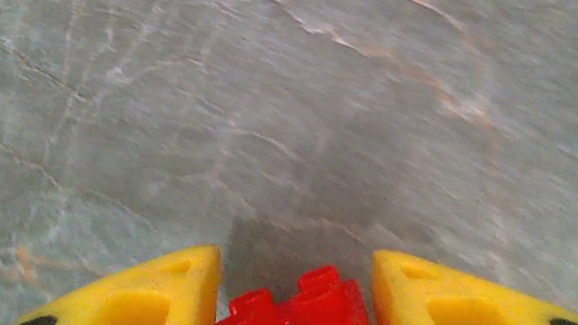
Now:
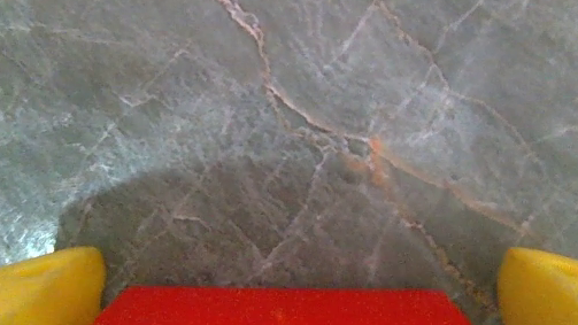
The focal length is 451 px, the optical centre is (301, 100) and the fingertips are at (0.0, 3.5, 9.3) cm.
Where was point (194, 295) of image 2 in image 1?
out of view
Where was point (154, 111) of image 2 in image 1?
out of view
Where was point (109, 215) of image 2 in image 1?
out of view
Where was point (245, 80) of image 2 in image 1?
out of view
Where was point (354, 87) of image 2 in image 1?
out of view
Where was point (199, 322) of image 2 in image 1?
out of view
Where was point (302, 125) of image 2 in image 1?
out of view
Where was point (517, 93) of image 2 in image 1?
[113, 173]
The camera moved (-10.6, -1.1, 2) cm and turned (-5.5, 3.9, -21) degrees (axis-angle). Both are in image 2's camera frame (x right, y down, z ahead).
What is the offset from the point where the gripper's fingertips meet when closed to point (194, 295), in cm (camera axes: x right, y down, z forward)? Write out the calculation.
Same point in image 1: out of view, so can't triangulate
Estimated depth ≈ 8.6 cm
Right of the camera = (x - centre x) * depth / focal length = (194 - 301) * 8.6 / 451 = -2.0 cm
Down from the camera = (y - centre y) * depth / focal length = (295 - 100) * 8.6 / 451 = 3.7 cm
Offset = (right, down, depth) - fingertips = (-2.0, 3.7, 8.6) - (0.0, 3.5, 9.3) = (-2.0, 0.2, -0.7) cm
Between the fingers? maybe
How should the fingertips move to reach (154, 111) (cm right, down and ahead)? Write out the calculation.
Same point in image 1: out of view, so can't triangulate
Estimated depth ≈ 9.6 cm
Right of the camera = (x - centre x) * depth / focal length = (154 - 301) * 9.6 / 451 = -3.1 cm
Down from the camera = (y - centre y) * depth / focal length = (111 - 100) * 9.6 / 451 = 0.2 cm
Offset = (right, down, depth) - fingertips = (-3.1, 0.2, 9.6) - (0.0, 3.5, 9.3) = (-3.1, -3.3, 0.3) cm
Between the fingers? no
